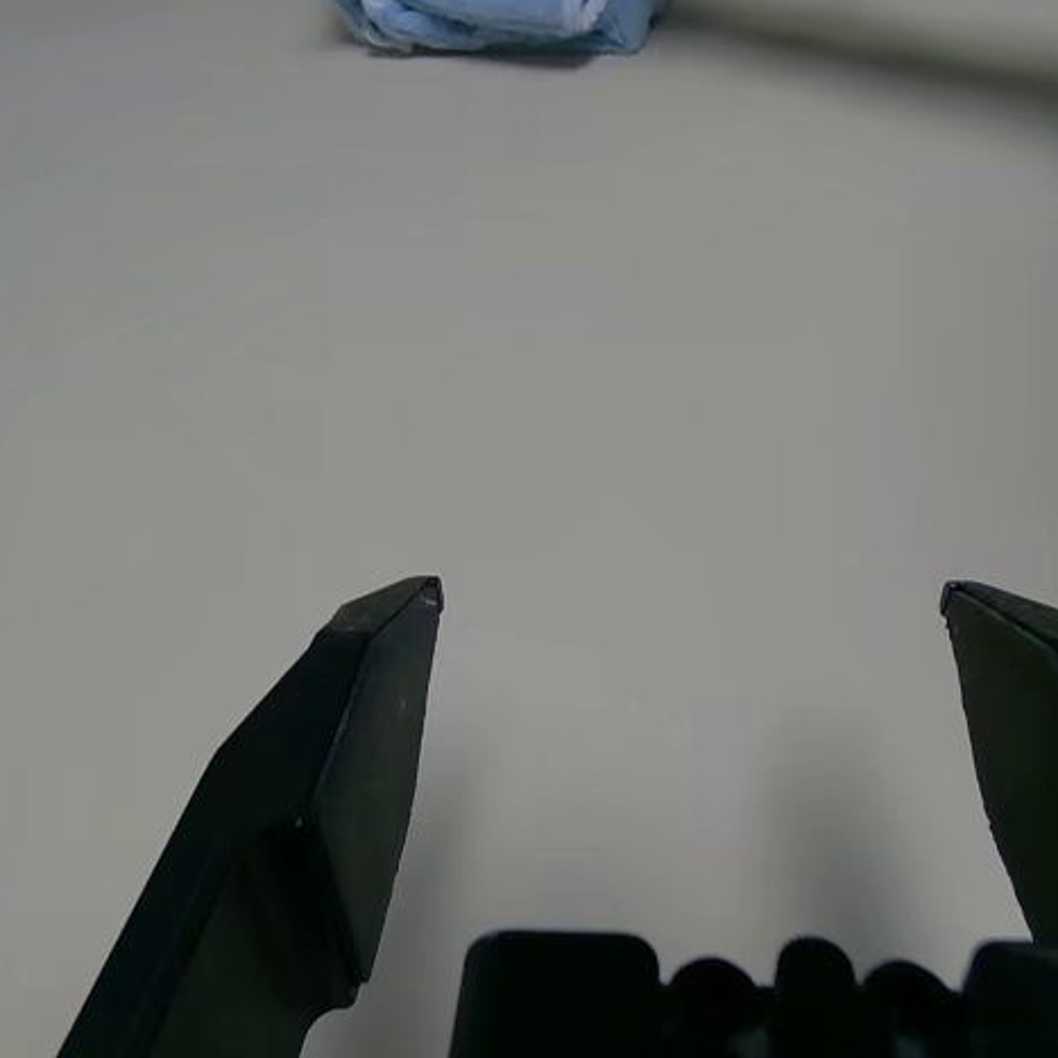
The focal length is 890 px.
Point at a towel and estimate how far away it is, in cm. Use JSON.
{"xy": [393, 10], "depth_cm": 44.9}
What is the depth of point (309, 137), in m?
0.428
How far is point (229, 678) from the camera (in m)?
0.217
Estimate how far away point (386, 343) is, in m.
0.306
